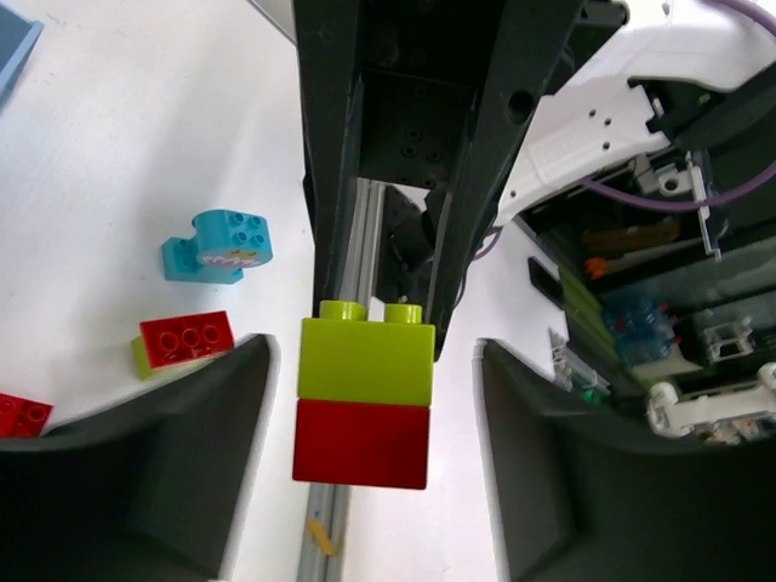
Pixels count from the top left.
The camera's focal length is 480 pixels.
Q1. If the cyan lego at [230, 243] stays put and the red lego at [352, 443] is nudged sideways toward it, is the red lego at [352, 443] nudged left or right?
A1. left

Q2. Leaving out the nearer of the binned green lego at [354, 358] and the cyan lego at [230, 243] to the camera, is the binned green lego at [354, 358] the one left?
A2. no

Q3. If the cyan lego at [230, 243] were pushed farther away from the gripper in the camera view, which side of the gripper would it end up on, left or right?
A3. left

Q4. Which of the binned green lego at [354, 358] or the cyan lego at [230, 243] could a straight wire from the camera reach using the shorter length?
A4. the binned green lego

